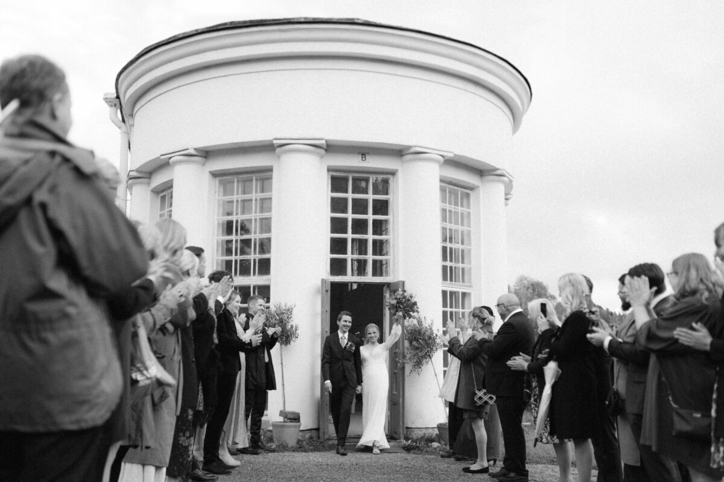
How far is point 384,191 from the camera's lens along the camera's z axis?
12.3 metres

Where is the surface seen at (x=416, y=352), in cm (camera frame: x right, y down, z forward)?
(88, 180, 1128)

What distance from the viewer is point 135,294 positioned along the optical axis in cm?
258

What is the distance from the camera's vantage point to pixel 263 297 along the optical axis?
38.4ft

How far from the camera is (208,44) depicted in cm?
1202

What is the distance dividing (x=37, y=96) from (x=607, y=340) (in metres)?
4.69

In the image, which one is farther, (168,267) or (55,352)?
(168,267)

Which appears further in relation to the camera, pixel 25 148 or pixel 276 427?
pixel 276 427

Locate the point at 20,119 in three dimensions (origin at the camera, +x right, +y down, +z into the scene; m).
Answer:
(-1.18, -0.42, 2.43)

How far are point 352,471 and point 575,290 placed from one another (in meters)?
3.62

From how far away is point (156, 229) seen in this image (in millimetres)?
4355

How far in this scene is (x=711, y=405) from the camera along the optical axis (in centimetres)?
436

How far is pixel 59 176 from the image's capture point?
2287mm

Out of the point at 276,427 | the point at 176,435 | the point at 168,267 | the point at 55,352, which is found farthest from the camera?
the point at 276,427

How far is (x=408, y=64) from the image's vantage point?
39.8 ft

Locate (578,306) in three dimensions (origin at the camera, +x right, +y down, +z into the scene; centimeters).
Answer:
(202, 61, 650)

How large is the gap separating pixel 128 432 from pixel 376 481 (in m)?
5.38

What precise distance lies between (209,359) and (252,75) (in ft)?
21.1

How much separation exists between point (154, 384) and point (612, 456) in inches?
175

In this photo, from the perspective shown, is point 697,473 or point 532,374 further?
point 532,374

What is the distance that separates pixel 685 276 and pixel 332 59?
8226mm

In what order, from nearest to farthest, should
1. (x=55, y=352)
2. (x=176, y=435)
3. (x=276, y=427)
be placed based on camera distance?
(x=55, y=352)
(x=176, y=435)
(x=276, y=427)

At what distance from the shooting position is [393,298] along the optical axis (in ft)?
36.9
